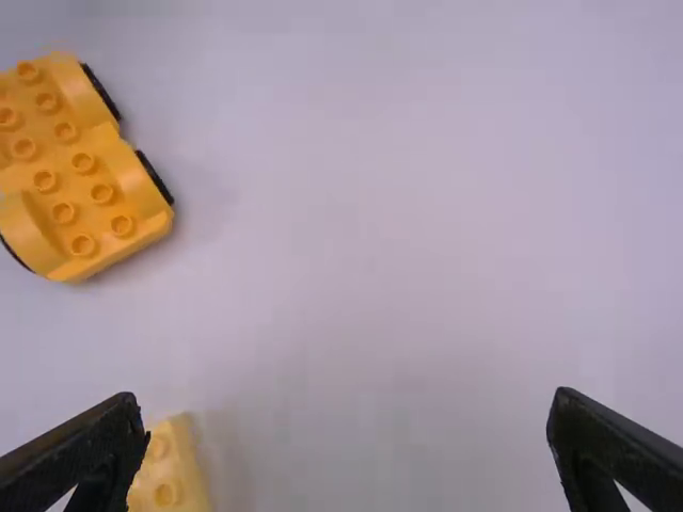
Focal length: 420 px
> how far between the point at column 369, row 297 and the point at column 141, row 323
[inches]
approx. 4.0 inches
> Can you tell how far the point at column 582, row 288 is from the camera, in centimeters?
approx. 21.6 centimeters
